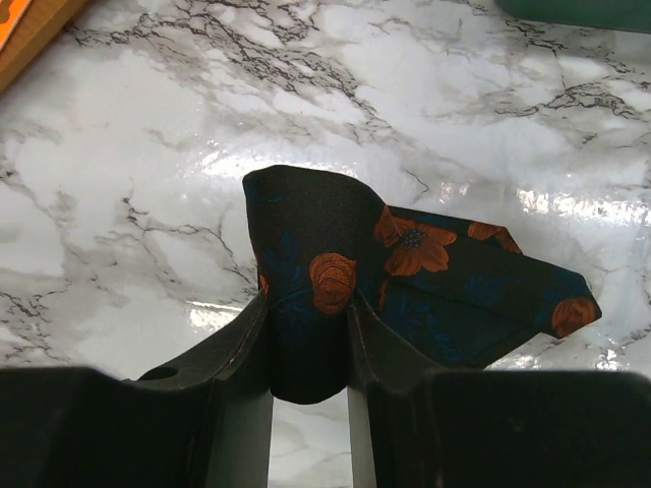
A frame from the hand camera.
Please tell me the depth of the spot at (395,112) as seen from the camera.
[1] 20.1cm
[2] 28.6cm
1
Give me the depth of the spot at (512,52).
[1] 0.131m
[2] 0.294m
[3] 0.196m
3
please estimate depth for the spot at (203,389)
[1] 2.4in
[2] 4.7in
1
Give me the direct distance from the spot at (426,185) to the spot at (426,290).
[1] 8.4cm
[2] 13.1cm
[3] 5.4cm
3
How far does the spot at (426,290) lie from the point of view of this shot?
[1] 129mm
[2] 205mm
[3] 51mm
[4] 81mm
2
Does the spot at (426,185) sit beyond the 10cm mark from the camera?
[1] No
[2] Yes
2
